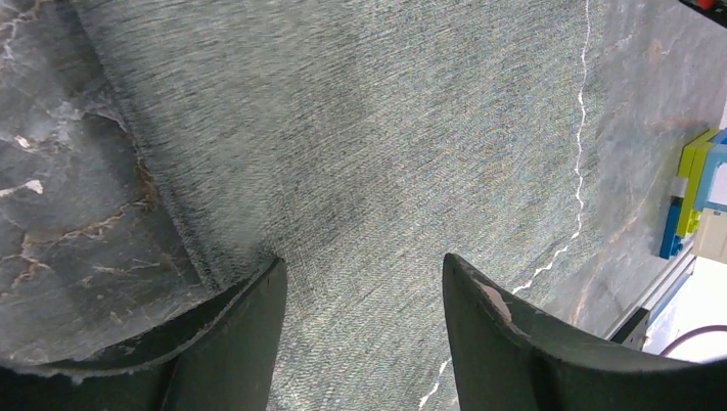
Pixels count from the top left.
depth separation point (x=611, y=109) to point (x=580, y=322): 0.072 metres
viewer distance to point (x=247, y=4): 0.120 metres
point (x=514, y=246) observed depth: 0.256 metres
